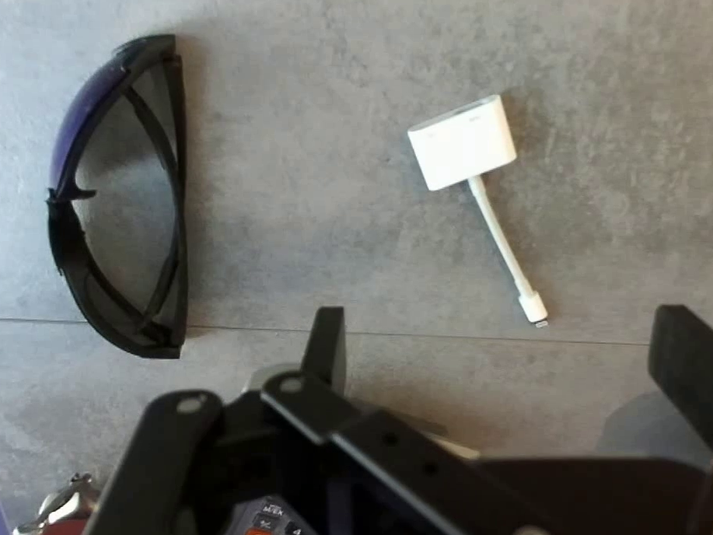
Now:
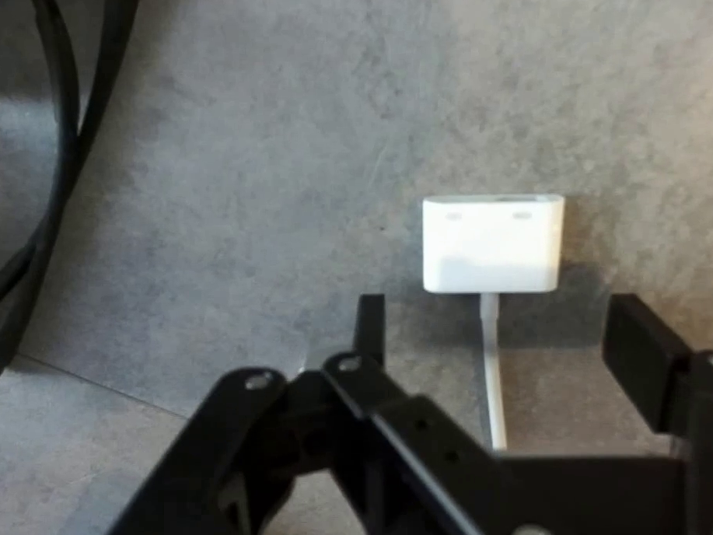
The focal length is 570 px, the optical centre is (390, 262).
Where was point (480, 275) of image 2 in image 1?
[462, 168]
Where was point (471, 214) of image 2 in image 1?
[441, 129]
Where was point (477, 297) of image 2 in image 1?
[466, 182]
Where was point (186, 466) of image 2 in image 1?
on the gripper
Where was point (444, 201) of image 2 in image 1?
[421, 127]
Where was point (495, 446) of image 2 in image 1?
[516, 277]
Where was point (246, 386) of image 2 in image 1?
on the gripper
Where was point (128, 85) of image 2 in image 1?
[194, 128]
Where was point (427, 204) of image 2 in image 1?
[410, 133]
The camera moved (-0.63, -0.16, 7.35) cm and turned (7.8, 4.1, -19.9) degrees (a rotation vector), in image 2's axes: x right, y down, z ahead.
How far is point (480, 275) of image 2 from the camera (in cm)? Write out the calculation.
Match in image 1: (462, 168)
Lens distortion: small
Corrected for the turn = (462, 168) rotated by (-7.8, -4.1, 19.9) degrees = (435, 268)
Parallax in x = 435 - 480 = -45 px
Pixels from centre = 435 - 390 = 45 px
Depth = (focal length * move right - pixels from centre * move ahead) / parallax = (570 * (-0.63) - 45 * 7.35) / (-45) = (-359.1 - 330.75) / (-45) = -689.85 / (-45) = 15.3 cm
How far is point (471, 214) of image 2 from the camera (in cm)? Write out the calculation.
Match in image 1: (441, 129)
Lens distortion: small
Corrected for the turn = (441, 129) rotated by (-7.8, -4.1, 19.9) degrees = (428, 225)
Parallax in x = 428 - 471 = -43 px
Pixels from centre = 428 - 390 = 38 px
Depth = (focal length * move right - pixels from centre * move ahead) / parallax = (570 * (-0.63) - 38 * 7.35) / (-43) = (-359.1 - 279.3) / (-43) = -638.4 / (-43) = 14.8 cm
